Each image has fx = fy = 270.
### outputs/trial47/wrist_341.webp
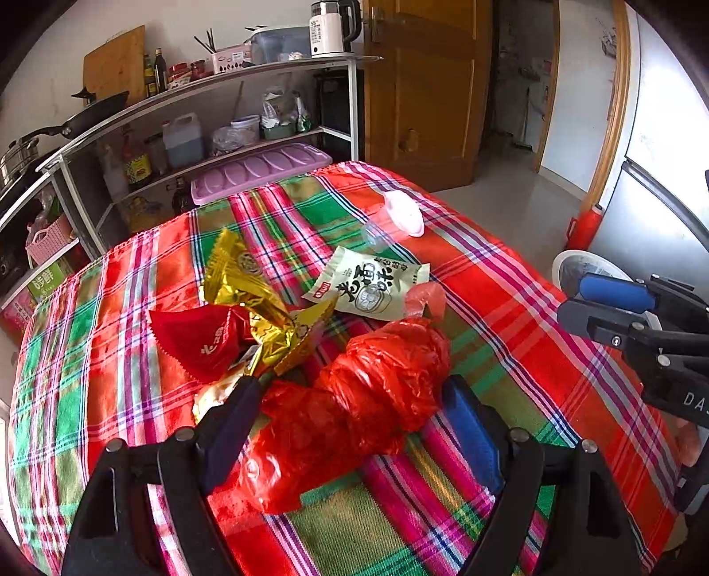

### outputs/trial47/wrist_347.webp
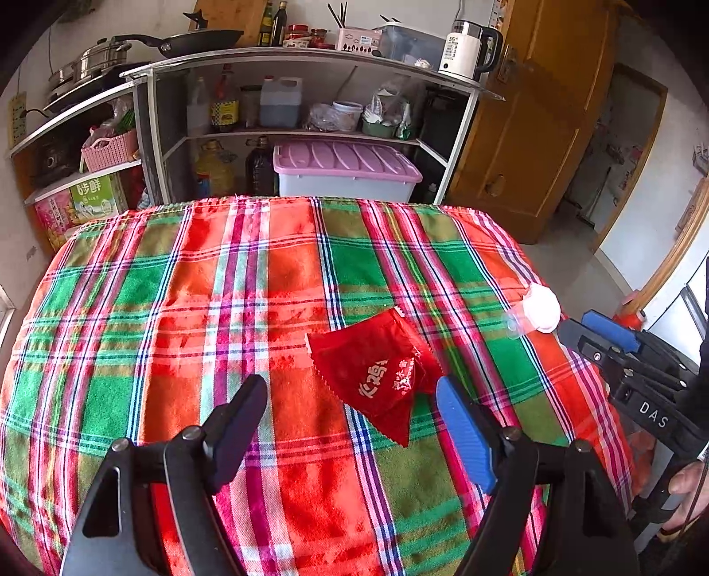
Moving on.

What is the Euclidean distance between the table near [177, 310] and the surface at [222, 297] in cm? 3.5cm.
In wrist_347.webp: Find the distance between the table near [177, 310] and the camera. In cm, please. 16.4cm.
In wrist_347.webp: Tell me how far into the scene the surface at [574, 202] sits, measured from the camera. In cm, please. 214.2cm.
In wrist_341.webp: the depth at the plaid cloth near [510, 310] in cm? 17.4cm.
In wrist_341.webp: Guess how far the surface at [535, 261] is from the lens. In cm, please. 101.4cm.
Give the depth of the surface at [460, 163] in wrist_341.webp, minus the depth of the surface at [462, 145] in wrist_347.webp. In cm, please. 39.1cm.
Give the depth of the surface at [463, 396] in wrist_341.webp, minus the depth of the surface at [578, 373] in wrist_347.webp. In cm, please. -9.3cm.
